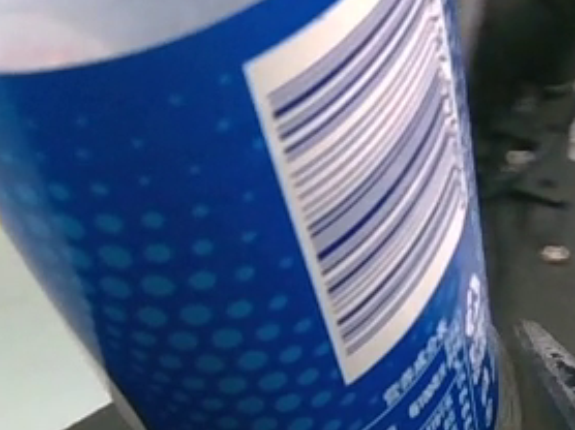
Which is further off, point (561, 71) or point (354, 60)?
Probably point (561, 71).
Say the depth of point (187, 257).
The depth is 2.7 inches.
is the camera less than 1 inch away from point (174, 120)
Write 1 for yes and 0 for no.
0
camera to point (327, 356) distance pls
I'd estimate 3.0 inches.
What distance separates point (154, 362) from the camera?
Point (154, 362) sits about 3.0 inches away.
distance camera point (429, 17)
2.7 inches from the camera.
